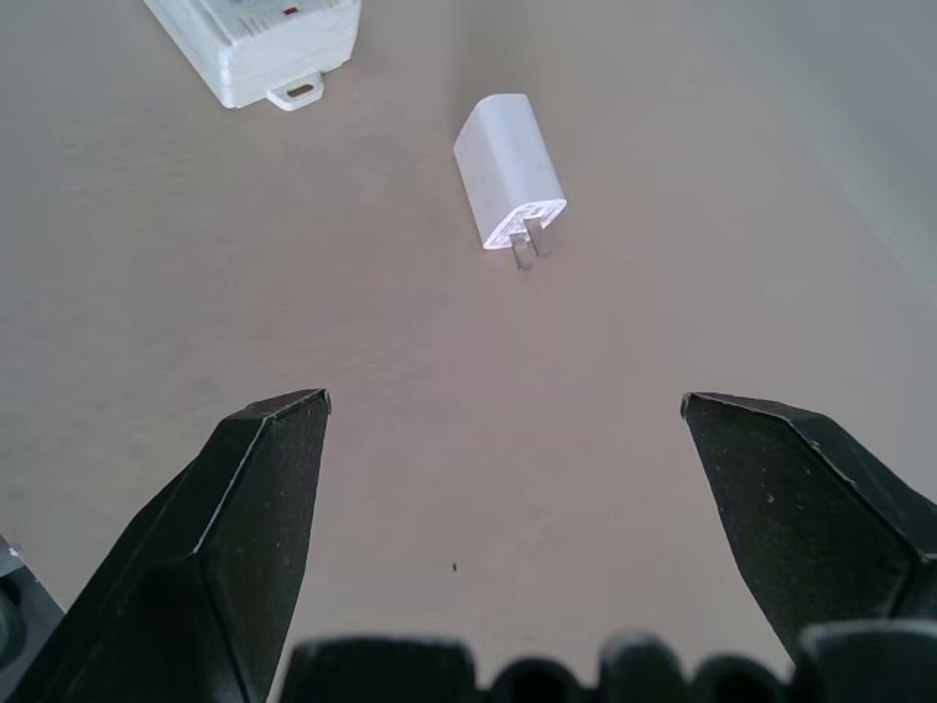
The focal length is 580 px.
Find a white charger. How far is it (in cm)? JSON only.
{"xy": [505, 167], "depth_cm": 22.2}
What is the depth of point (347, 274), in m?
0.230
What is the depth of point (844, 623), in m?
0.066
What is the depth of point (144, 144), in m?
0.211
